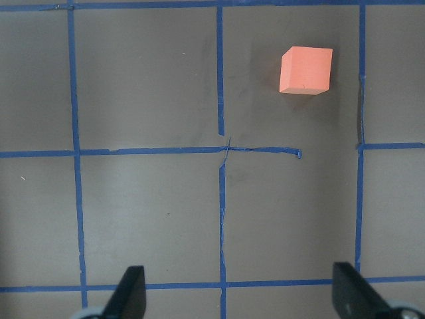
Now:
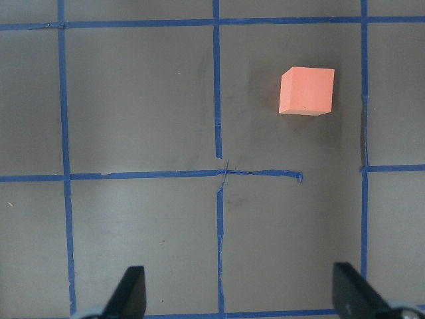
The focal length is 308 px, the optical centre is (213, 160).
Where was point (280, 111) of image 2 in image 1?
[280, 90]
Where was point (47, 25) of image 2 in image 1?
[57, 6]
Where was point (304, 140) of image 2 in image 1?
[303, 118]
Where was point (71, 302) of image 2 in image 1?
[81, 271]
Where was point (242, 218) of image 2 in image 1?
[243, 193]
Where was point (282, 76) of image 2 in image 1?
[283, 56]
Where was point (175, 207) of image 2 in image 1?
[180, 182]
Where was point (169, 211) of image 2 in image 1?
[174, 186]
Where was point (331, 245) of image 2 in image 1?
[327, 219]
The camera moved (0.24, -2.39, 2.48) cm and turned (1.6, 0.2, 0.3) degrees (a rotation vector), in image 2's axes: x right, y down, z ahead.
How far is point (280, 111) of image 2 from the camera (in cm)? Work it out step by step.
In image 1: (280, 90)
Lens distortion: small
Corrected for the turn = (280, 90) rotated by (-1.6, -0.2, -0.3) degrees = (278, 99)
Parallax in y = 99 − 111 = -12 px
Pixels from centre = 99 − 160 = -61 px
Depth = (focal length × move down − pixels from centre × move ahead) / parallax = (308 × (-2.39) − (-61) × 2.48) / (-12) = (-736.12 − (-151.28)) / (-12) = -584.84 / (-12) = 48.7 cm
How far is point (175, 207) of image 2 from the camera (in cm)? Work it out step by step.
In image 1: (180, 182)
Lens distortion: small
Corrected for the turn = (180, 182) rotated by (-1.6, -0.2, -0.3) degrees = (179, 191)
Parallax in y = 191 − 207 = -16 px
Pixels from centre = 191 − 160 = 31 px
Depth = (focal length × move down − pixels from centre × move ahead) / parallax = (308 × (-2.39) − 31 × 2.48) / (-16) = (-736.12 − 76.88) / (-16) = -813 / (-16) = 50.8 cm
